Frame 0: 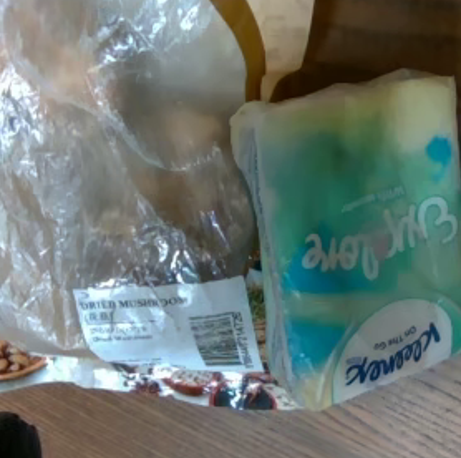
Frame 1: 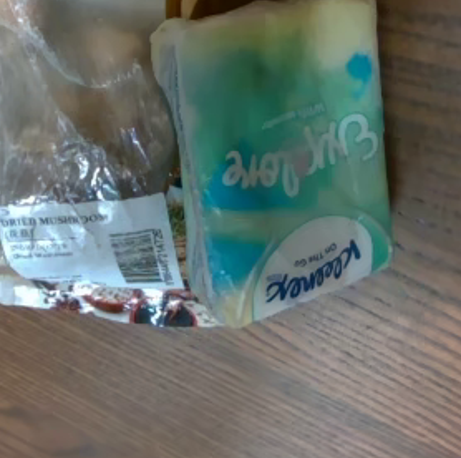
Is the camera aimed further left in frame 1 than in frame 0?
no
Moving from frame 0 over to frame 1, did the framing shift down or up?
down
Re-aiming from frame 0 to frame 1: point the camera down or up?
down
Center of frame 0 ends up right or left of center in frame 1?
left
